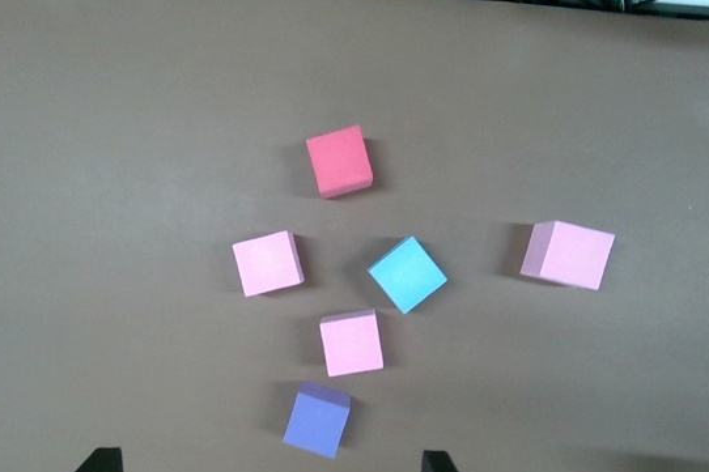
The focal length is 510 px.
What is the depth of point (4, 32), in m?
0.633
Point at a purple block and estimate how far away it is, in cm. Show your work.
Position in the image: (565, 252)
Edges: (560, 282), (574, 225)
Span in pixels = sqrt((574 - 560)^2 + (282 - 225)^2) = 59 px
True span: about 6.1 cm
Depth = focal length * true span / span in pixels = 510 * 6.1 / 59 = 52.7 cm
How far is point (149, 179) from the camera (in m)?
0.628
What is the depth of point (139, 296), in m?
0.639
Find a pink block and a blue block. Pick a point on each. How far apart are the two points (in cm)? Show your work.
Pink block: pixel (339, 152), depth: about 54.5 cm
Blue block: pixel (408, 275), depth: about 54.6 cm
Offset across the image: about 15.2 cm
Depth offset = 54.6 - 54.5 = 0.1 cm
Distance = sqrt(offset across the image^2 + depth offset^2) = sqrt(15.2^2 + 0.1^2) = 15.2 cm
